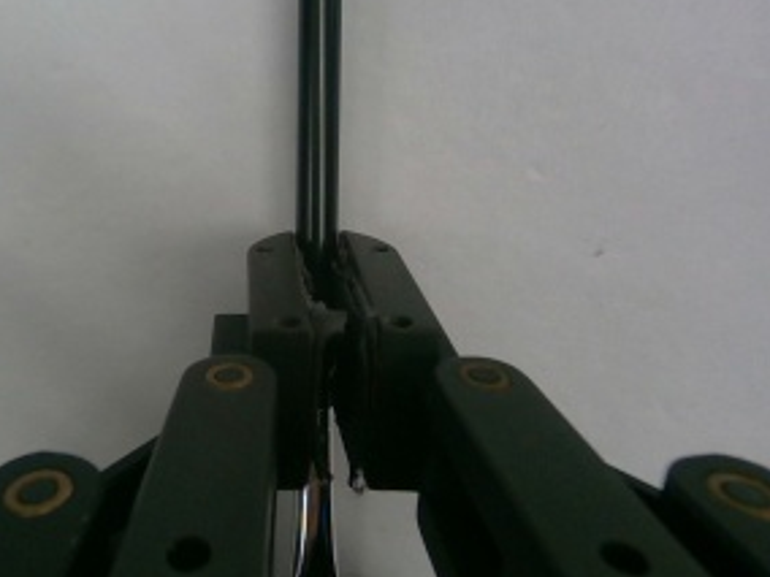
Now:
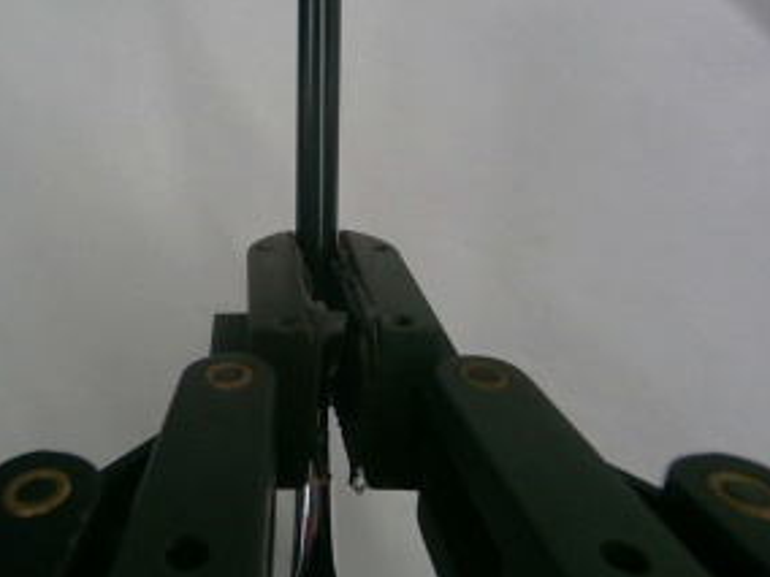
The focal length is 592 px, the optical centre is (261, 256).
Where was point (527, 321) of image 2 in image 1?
[49, 17]
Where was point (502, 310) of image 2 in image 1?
[14, 12]
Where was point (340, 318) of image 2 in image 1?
on the gripper
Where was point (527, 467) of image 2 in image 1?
on the gripper
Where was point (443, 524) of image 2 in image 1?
on the gripper
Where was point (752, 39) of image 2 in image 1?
out of view
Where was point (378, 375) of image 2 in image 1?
on the gripper
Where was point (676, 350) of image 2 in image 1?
out of view
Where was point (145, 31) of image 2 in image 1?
out of view
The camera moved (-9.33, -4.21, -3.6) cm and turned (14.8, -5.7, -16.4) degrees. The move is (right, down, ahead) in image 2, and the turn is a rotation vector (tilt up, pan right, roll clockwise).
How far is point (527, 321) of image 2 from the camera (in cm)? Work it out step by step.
Match in image 1: (49, 17)
Lens distortion: small
Corrected for the turn = (49, 17) rotated by (-14.8, 5.7, 16.4) degrees = (173, 147)
Parallax in x = 173 − 527 = -354 px
Pixels from centre = 173 − 261 = -88 px
Depth = (focal length × move right − pixels from centre × move ahead) ÷ parallax = (592 × (-9.33) − (-88) × (-3.6)) ÷ (-354) = (-5523.36 − 316.8) ÷ (-354) = -5840.16 ÷ (-354) = 16.5 cm
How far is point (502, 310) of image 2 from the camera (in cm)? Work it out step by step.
Match in image 1: (14, 12)
Lens distortion: small
Corrected for the turn = (14, 12) rotated by (-14.8, 5.7, 16.4) degrees = (145, 135)
Parallax in x = 145 − 502 = -357 px
Pixels from centre = 145 − 261 = -116 px
Depth = (focal length × move right − pixels from centre × move ahead) ÷ parallax = (592 × (-9.33) − (-116) × (-3.6)) ÷ (-357) = (-5523.36 − 417.6) ÷ (-357) = -5940.96 ÷ (-357) = 16.6 cm
